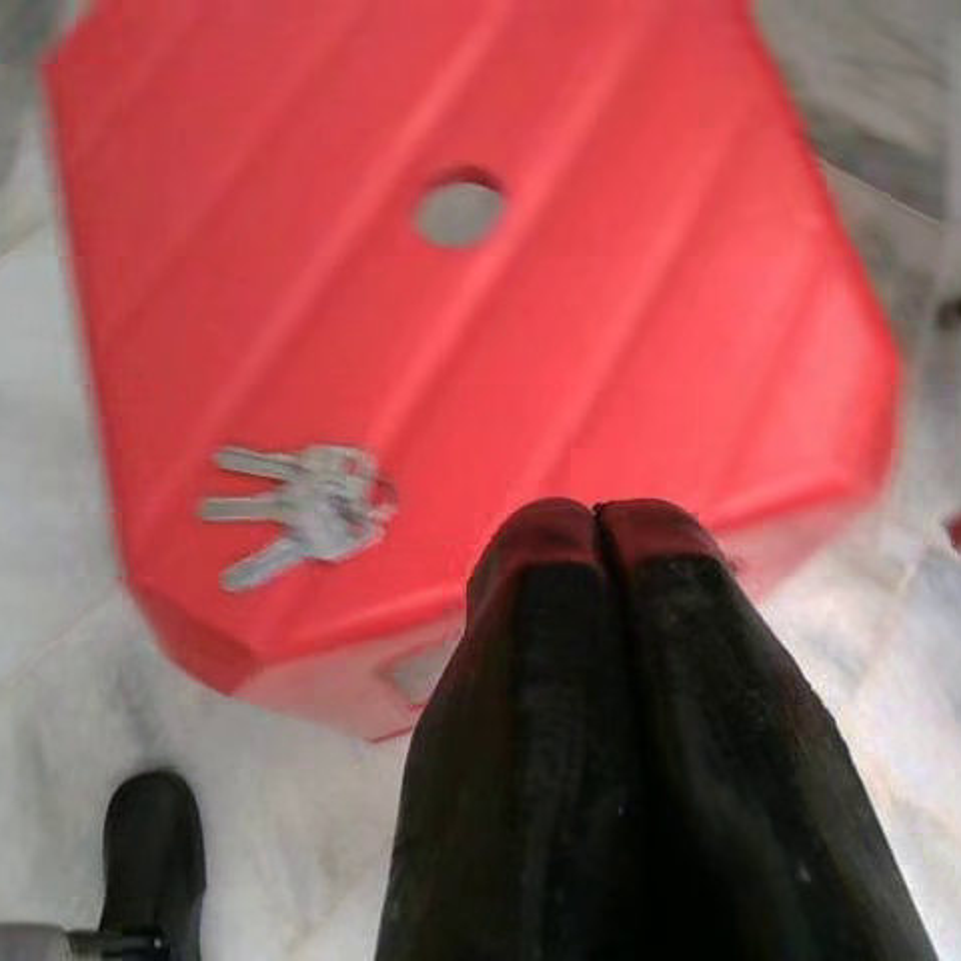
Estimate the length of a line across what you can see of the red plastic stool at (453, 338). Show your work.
Physical span ≈ 26.8 cm
Opposite edges: (94, 391), (863, 278)
Span in pixels = √((863 - 94)² + (391 - 278)²) = 777 px
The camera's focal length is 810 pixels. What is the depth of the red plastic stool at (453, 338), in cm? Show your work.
Depth = focal length · physical span / span in pixels = 810 · 26.8 / 777 = 27.9 cm
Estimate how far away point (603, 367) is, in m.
0.272
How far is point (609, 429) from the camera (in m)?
0.267
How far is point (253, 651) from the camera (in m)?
0.246
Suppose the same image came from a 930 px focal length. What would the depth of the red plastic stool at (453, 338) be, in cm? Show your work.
Depth = focal length · physical span / span in pixels = 930 · 26.8 / 777 = 32.1 cm
